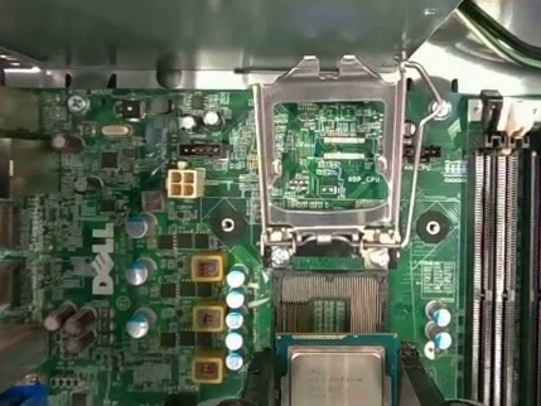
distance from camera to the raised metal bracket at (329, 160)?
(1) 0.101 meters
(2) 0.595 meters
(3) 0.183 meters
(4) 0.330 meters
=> 3
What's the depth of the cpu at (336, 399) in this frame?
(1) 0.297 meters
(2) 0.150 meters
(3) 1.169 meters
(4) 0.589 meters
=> 2
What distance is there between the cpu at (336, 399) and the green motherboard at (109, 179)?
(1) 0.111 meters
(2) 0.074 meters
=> 1
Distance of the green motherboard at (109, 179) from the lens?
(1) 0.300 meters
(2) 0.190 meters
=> 2
